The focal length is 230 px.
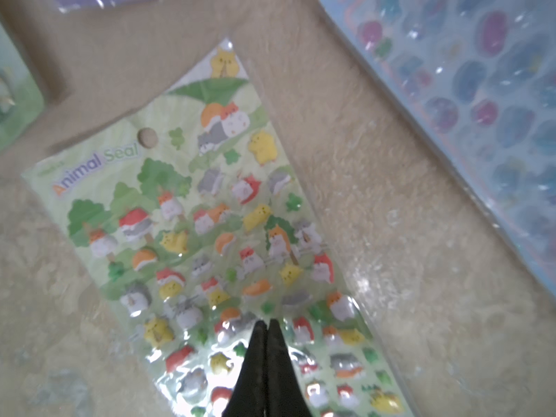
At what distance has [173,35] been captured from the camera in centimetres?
9.2

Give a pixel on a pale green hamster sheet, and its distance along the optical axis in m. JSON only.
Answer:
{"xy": [211, 224], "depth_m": 0.102}

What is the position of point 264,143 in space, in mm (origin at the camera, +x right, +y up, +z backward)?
(-6, 26, -98)

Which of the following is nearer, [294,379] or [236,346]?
[294,379]

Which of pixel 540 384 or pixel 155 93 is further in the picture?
pixel 540 384

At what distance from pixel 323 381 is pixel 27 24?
19.2 cm

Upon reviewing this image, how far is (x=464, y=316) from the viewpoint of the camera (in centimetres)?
11.0

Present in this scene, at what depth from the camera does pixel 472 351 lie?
0.369ft

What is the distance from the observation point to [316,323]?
10.8cm

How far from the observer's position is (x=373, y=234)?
10.5 cm

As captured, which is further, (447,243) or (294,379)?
(447,243)

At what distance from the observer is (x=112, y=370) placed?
4.33 inches

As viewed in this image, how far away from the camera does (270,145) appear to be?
9.8 cm

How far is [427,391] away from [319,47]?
151 millimetres

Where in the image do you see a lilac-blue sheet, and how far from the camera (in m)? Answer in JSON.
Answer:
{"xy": [514, 144], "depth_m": 0.096}

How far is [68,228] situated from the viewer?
0.100m

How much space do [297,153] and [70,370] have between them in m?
0.146

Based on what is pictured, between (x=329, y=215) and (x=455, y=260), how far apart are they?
5.8 centimetres

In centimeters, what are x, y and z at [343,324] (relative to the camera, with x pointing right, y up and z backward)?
(2.9, -4.9, -10.9)
